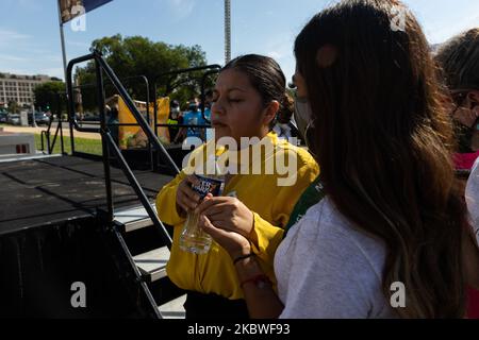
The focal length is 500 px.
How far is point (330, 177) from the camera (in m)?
1.15
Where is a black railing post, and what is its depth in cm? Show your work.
Location: (105, 140)
Edges: (95, 60), (112, 221)
Size in pixels = √((112 − 95)² + (221 − 60)²) = 162 px
Real size ≈ 81.3 cm
Depth = focal length × real size / size in pixels = 500 × 81.3 / 162 = 250.9 cm
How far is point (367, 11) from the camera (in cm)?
114.7
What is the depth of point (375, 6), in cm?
114.9
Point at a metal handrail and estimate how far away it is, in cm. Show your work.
Location: (109, 137)
Edges: (83, 56), (168, 245)
Size in pixels = √((168 − 83)² + (245 − 56)²) = 207 px
Real size ≈ 103.9 cm
Depth = focal length × real size / size in pixels = 500 × 103.9 / 207 = 251.0 cm
